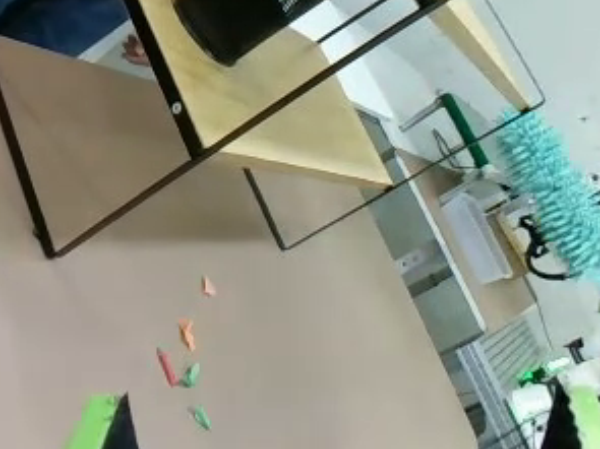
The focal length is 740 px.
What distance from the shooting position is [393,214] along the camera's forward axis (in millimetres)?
2509

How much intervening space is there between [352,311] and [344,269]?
74 millimetres

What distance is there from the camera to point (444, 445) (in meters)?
1.049

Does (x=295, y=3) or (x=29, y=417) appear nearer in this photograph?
(x=29, y=417)

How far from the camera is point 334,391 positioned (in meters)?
0.836

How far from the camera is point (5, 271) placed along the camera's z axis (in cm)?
49.2

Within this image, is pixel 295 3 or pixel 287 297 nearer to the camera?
pixel 295 3

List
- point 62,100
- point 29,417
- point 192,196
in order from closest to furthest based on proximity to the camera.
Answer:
point 29,417, point 62,100, point 192,196

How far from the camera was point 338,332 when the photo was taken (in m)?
0.923

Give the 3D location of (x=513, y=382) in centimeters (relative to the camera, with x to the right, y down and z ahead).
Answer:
(64.6, 47.7, 212.6)

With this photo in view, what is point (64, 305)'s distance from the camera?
20.89 inches

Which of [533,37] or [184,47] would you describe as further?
[533,37]

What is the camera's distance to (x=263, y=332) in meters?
0.766

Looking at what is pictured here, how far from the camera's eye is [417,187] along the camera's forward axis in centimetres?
211.1

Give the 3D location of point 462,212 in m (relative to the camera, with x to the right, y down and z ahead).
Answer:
(0.507, -0.036, 2.254)

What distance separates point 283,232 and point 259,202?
0.051m

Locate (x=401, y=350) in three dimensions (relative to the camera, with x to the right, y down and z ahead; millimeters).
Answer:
(152, 187, 1077)

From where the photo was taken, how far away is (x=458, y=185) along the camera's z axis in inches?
91.59

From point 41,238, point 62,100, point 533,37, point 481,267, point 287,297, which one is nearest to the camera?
point 41,238

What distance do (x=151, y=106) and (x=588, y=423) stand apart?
2.380ft

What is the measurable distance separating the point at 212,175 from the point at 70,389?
0.394 meters

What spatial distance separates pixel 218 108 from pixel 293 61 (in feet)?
0.769

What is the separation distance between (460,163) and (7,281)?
2260mm
